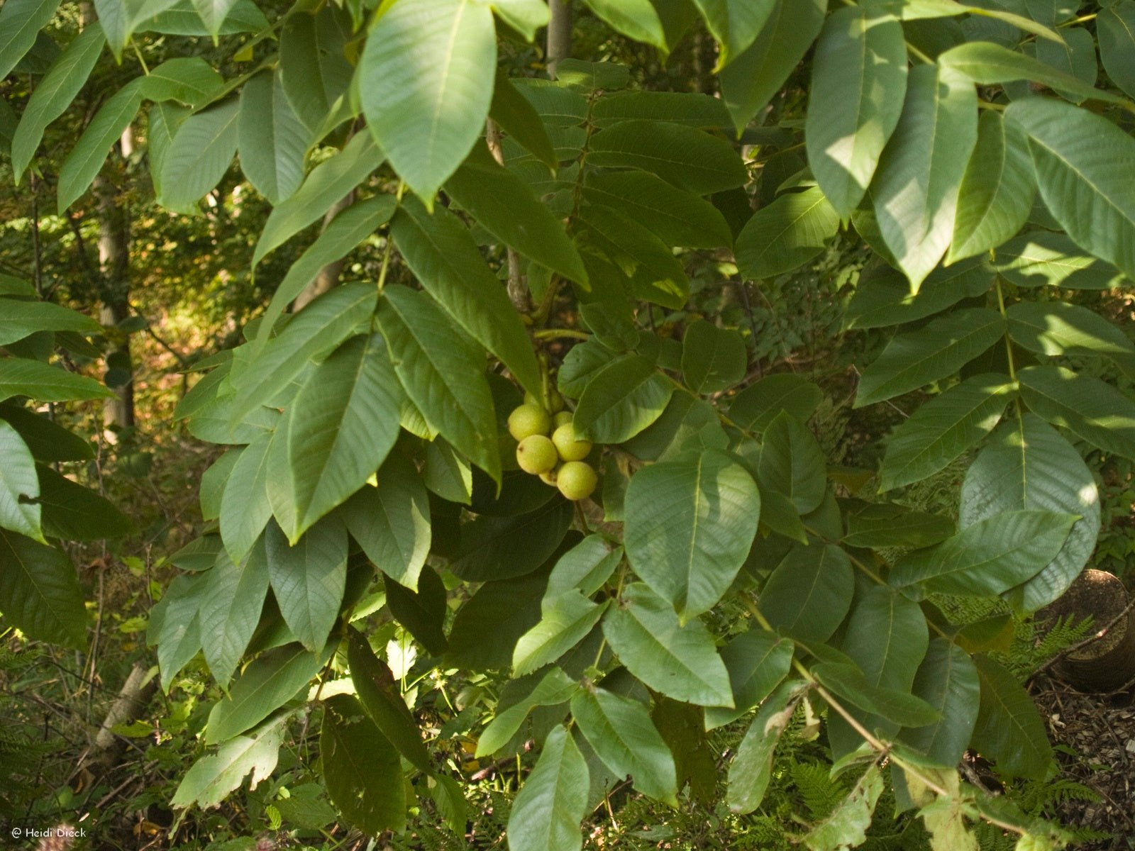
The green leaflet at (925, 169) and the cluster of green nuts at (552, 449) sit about 16.0in from each other.
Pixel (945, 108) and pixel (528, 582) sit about 23.2in from each other.
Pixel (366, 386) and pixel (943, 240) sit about 17.2in from each other.
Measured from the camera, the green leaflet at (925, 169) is 44.9in away.
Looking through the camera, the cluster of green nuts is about 53.1in away.
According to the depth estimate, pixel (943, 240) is 44.3in from the camera.
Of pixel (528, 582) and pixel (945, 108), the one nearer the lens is pixel (945, 108).
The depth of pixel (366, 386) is 45.0in.
